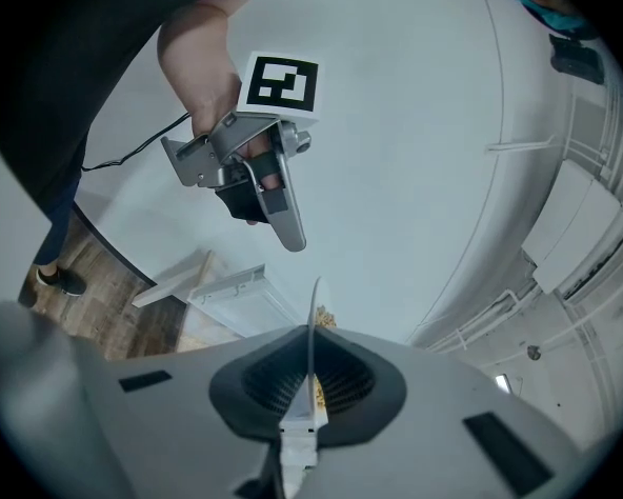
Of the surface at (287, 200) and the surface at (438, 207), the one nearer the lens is the surface at (287, 200).
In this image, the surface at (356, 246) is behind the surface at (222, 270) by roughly 24.7 centimeters.
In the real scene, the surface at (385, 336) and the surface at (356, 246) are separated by 220.8 centimeters, point to point.
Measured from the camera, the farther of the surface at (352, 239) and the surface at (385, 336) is the surface at (385, 336).
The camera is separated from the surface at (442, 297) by 147.8 centimeters.
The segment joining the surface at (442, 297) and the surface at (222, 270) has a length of 210.9 centimeters.
